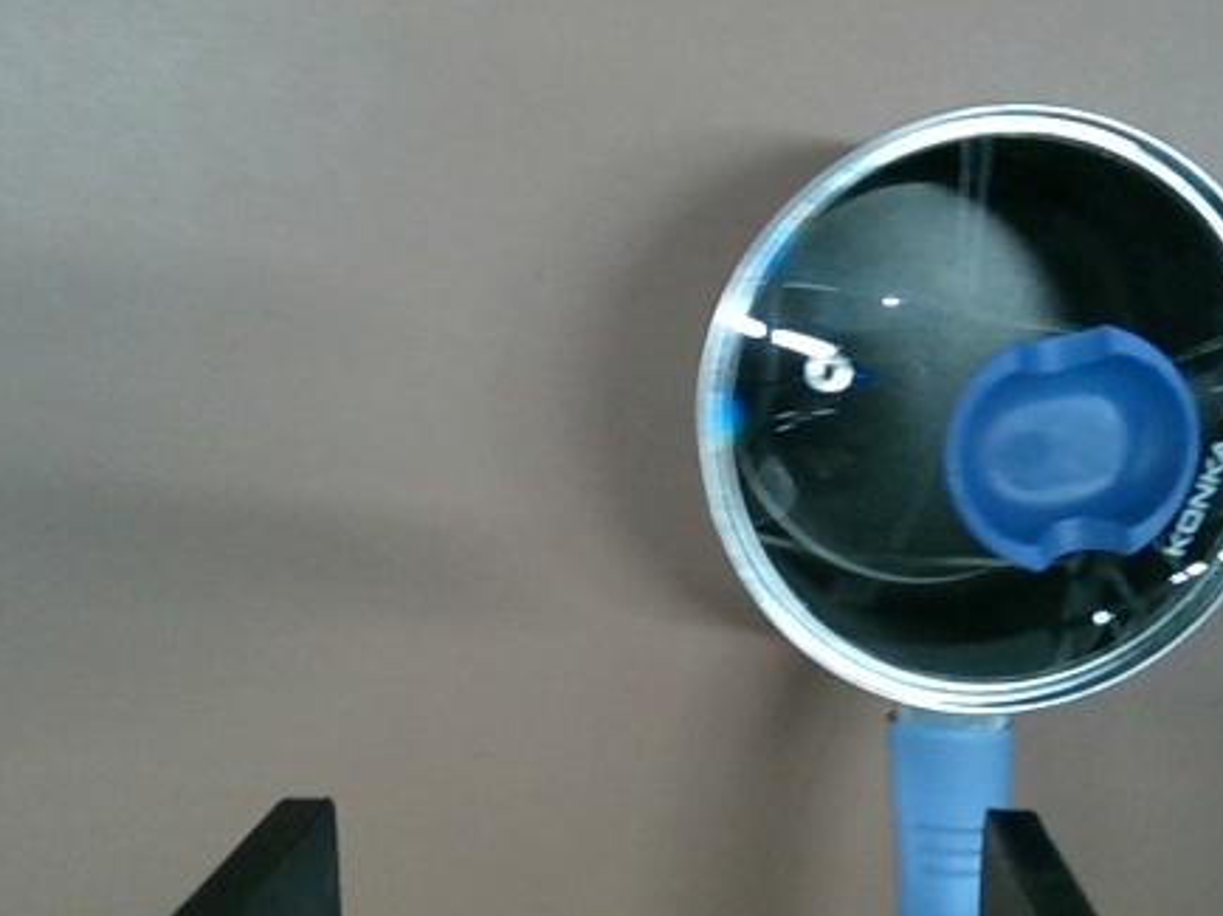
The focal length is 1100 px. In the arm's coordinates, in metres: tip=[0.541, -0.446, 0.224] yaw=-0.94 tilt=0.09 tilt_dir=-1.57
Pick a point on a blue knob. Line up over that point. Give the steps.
Blue knob: at (1075, 438)
Going straight down, the gripper lands at: (653, 541)
Error right in the image ≈ 0.102 m
Error up in the image ≈ 0.050 m
Image right, in the arm's axes = (cos(yaw), sin(yaw)) = (cos(-0.94), sin(-0.94)) = (0.590, -0.808)
Image up, in the arm's axes = (-sin(yaw), cos(yaw)) = (0.808, 0.590)
Move = error right * image right + error up * image up = 0.102 * (0.590, -0.808) + 0.050 * (0.808, 0.590) = (0.101, -0.053) m
New position = tip + move = (0.541, -0.446) + (0.101, -0.053) = (0.642, -0.499) m
Distance to move = sqrt(0.101^2 + (-0.053)^2) = 0.114 m
Lined up before moving (within 0.02 m)? 0.114 >= 0.02, so no
